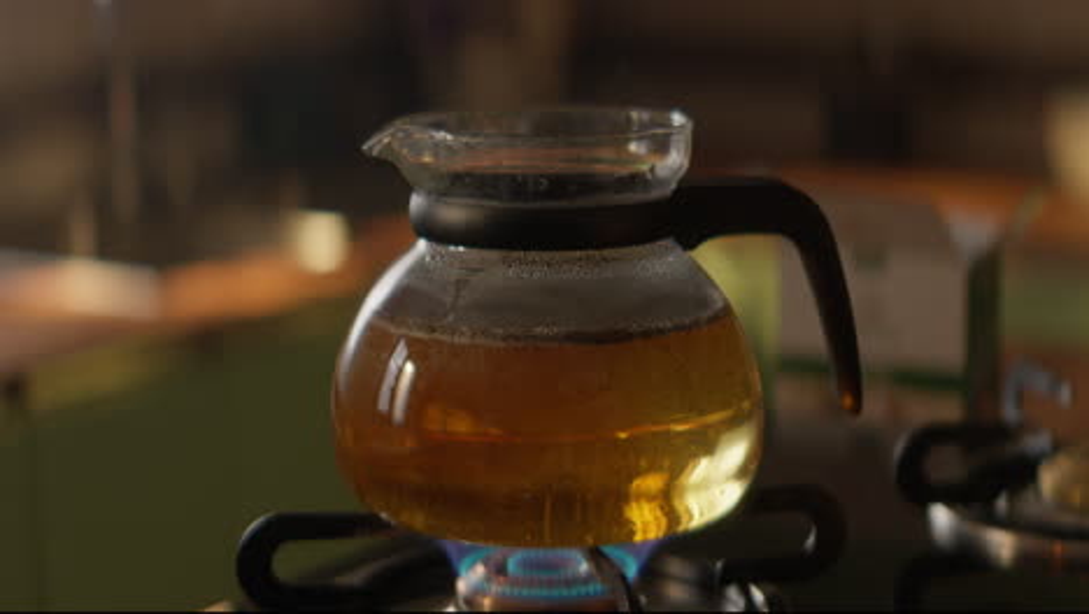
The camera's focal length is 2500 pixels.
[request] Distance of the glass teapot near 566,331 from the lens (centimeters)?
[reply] 82.7 centimeters.
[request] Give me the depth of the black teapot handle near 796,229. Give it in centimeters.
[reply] 86.5 centimeters.
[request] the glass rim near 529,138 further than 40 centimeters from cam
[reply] Yes.
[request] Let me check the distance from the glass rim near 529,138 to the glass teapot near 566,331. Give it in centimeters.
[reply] 6.5 centimeters.
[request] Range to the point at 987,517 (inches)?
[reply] 40.7 inches.
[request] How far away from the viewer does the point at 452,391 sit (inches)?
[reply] 32.3 inches.
